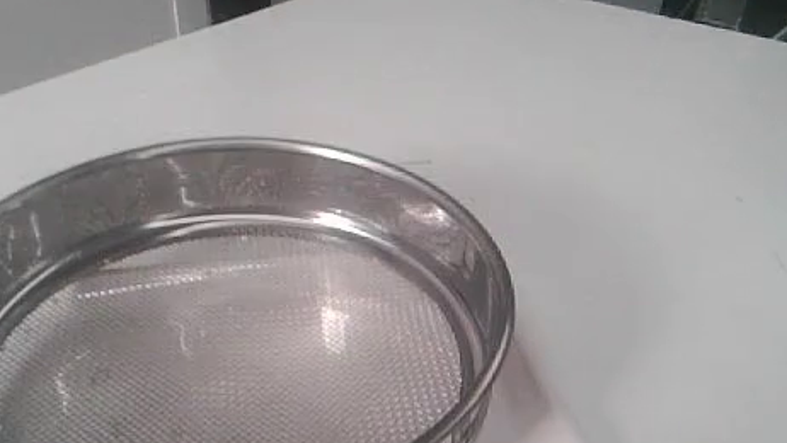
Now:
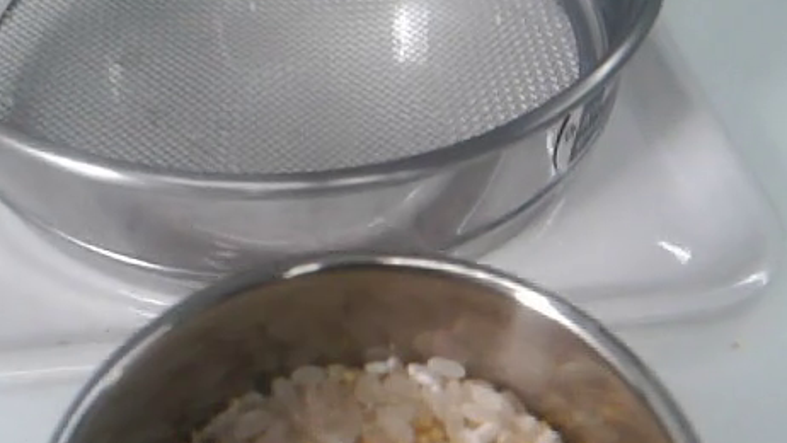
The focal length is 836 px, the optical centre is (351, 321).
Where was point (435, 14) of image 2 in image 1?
[349, 333]
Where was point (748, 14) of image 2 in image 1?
[597, 323]
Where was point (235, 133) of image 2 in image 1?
[186, 442]
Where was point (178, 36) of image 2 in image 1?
[140, 358]
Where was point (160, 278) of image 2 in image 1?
out of view
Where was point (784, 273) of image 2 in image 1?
out of view
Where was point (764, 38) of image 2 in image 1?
[609, 344]
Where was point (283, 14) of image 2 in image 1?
[227, 335]
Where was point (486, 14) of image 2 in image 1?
[389, 333]
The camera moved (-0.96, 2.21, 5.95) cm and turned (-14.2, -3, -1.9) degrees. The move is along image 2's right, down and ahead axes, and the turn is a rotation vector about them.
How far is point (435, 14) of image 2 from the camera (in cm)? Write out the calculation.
In image 1: (349, 333)
Lens distortion: small
Corrected for the turn = (349, 333) rotated by (14.2, 3, 1.9) degrees = (397, 123)
Shift in y = 123 - 14 = 109 px
Pixels from centre = 123 - 321 = -198 px
Depth = (focal length * move down - pixels from centre * move ahead) / shift = (836 * 2.21 - (-198) * 5.95) / 109 = (1847.56 - (-1178.1)) / 109 = 3025.66 / 109 = 27.8 cm
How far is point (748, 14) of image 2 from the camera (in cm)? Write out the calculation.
In image 1: (597, 323)
Lens distortion: small
Corrected for the turn = (597, 323) rotated by (14.2, 3, 1.9) degrees = (657, 119)
Shift in y = 119 - 14 = 105 px
Pixels from centre = 119 - 321 = -202 px
Depth = (focal length * move down - pixels from centre * move ahead) / shift = (836 * 2.21 - (-202) * 5.95) / 105 = (1847.56 - (-1201.9)) / 105 = 3049.46 / 105 = 29.0 cm
